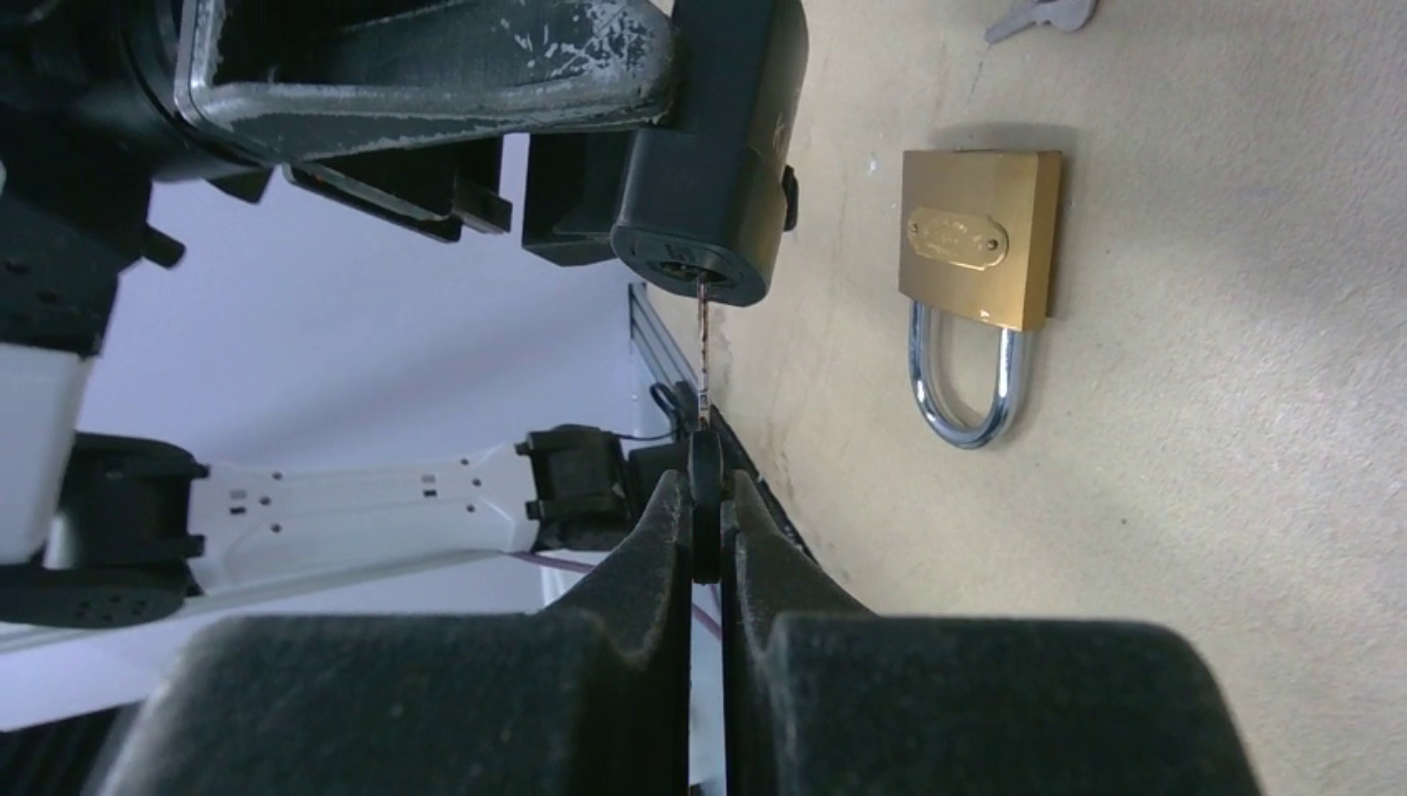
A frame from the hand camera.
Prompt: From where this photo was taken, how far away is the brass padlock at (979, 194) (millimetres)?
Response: 212mm

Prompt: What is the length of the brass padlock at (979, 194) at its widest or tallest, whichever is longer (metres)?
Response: 0.096m

